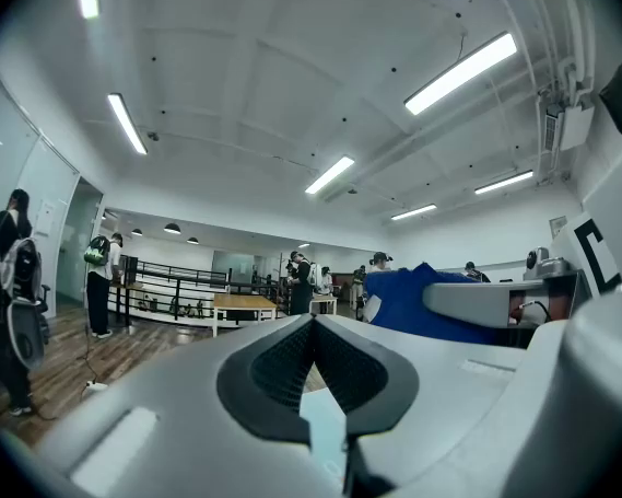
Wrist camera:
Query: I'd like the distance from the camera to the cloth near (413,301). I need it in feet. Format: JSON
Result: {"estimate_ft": 0.5}
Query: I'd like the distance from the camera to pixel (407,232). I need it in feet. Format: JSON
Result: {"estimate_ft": 17.0}
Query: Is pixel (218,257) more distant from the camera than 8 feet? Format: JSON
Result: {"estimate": true}
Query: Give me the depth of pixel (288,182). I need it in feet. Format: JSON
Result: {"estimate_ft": 13.0}
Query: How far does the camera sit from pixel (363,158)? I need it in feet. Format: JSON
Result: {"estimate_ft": 9.5}
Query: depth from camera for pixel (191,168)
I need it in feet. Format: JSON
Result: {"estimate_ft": 9.8}
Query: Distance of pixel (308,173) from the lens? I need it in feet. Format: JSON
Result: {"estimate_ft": 11.7}
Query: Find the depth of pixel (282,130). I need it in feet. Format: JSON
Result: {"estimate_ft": 8.1}
